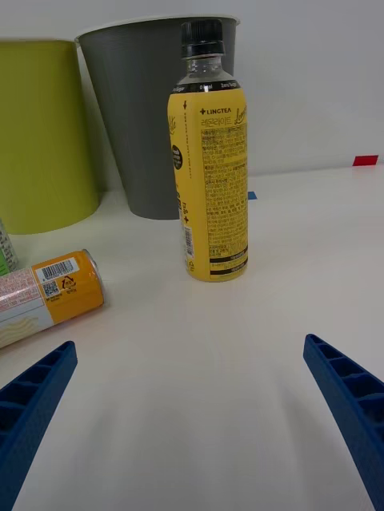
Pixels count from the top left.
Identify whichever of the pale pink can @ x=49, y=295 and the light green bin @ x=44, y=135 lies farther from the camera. The light green bin
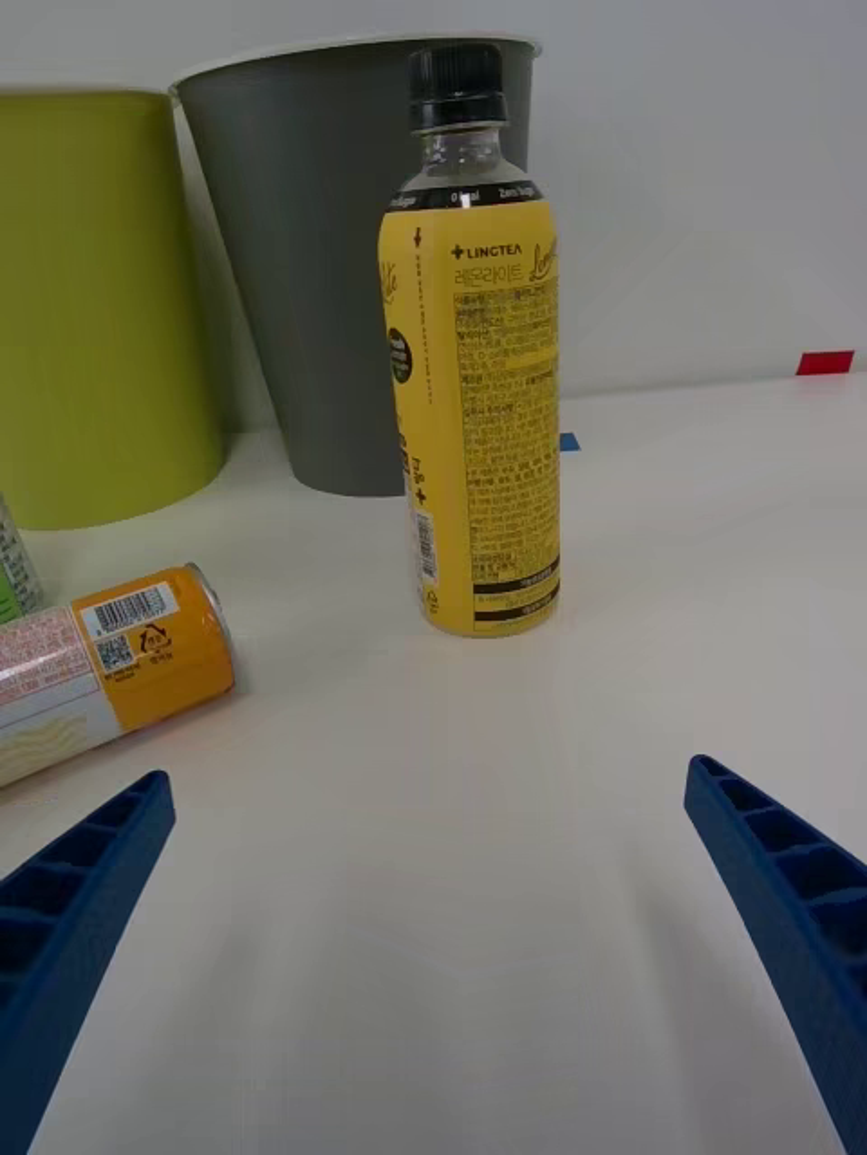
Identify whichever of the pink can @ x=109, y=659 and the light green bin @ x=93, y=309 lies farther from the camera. The light green bin
